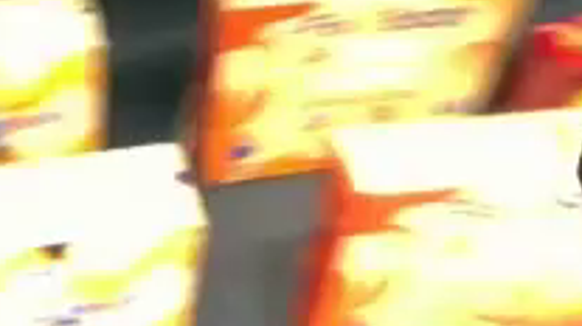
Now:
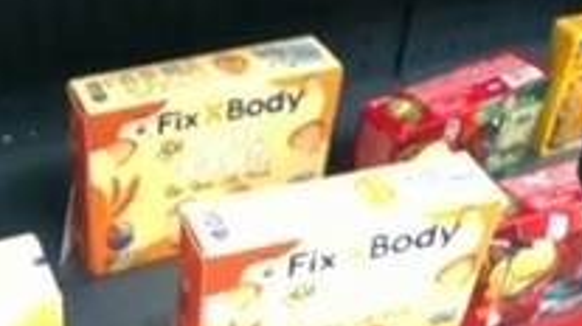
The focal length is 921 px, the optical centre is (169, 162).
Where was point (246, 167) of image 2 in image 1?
[397, 85]
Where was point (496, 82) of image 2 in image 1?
out of view
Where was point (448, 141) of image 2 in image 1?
out of view
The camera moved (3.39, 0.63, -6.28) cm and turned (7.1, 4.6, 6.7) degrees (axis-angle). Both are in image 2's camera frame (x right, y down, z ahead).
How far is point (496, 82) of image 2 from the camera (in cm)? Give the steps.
Same point in image 1: out of view, so can't triangulate
Depth by eye ≈ 66.0 cm
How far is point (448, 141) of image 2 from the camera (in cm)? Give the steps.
Same point in image 1: out of view, so can't triangulate
Depth by eye ≈ 64.9 cm
